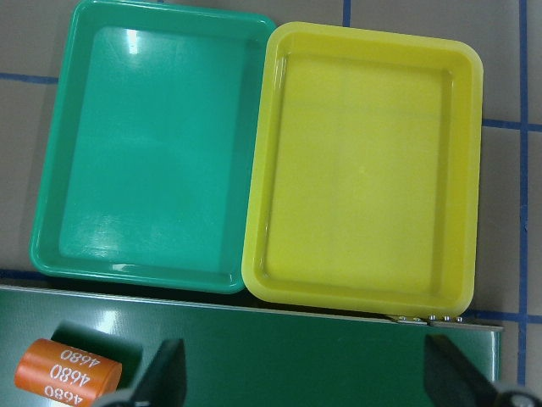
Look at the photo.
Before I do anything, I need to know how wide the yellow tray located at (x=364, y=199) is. 25.8 cm wide.
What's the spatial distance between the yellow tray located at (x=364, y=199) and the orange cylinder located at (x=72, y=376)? About 35.6 cm apart.
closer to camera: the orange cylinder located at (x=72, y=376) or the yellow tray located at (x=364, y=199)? The orange cylinder, by the look of it.
